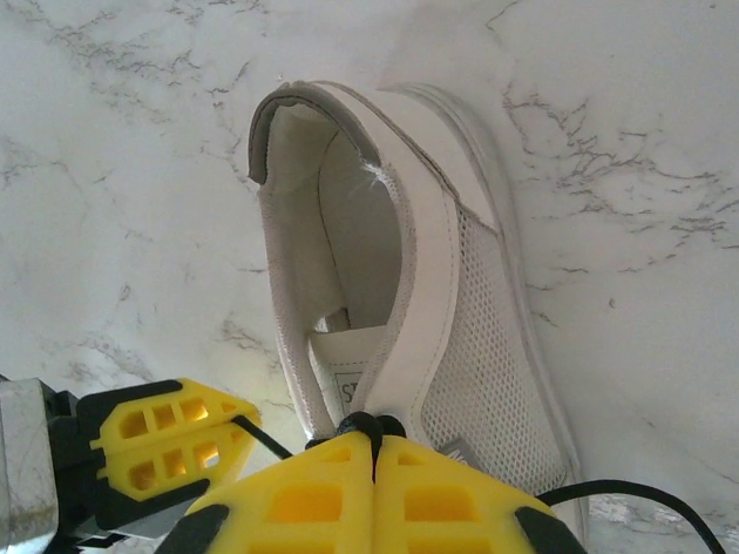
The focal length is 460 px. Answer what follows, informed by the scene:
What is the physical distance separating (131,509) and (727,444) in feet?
0.690

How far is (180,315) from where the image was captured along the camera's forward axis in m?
0.267

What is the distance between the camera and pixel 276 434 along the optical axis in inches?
9.69

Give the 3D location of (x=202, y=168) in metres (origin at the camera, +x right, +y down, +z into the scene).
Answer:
(-0.089, -0.058, 0.246)

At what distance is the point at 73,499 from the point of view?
0.160 metres

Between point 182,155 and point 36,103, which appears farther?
point 36,103

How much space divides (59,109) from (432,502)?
1.102 feet

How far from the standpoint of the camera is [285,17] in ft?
0.695

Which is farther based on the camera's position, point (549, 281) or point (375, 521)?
point (549, 281)

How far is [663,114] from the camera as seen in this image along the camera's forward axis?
0.501 ft

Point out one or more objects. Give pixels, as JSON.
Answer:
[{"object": "sneaker", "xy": [395, 301]}]

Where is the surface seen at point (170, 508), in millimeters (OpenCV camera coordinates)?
(-74, 87, 171)

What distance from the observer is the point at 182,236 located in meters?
0.259

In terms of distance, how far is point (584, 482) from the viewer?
6.74 inches

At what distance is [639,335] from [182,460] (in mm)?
180

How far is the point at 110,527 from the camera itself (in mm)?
159

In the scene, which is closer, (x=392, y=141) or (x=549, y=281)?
(x=392, y=141)

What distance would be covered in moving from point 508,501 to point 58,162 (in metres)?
0.342
